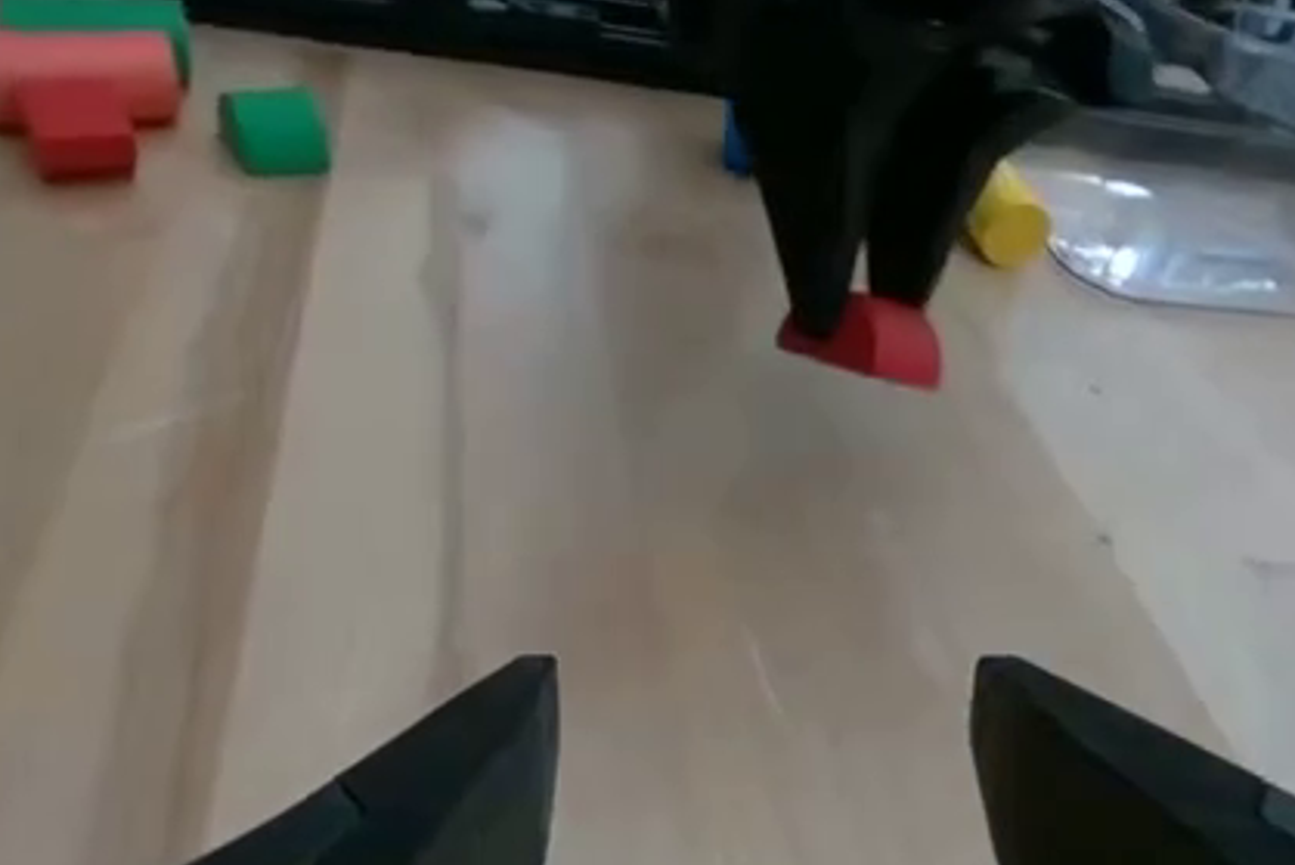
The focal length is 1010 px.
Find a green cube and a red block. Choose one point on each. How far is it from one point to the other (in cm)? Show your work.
Green cube: at (271, 116), depth ≈ 35.6 cm
Red block: at (72, 110), depth ≈ 32.8 cm
Offset in the image plane ≈ 5.5 cm
Depth offset = 35.6 − 32.8 = 2.8 cm
Distance = √(offset in the image plane² + depth offset²) = √(5.5² + 2.8²) = 6.2 cm
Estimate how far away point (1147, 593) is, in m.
0.290
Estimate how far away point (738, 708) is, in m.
0.231
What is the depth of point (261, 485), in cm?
25.0
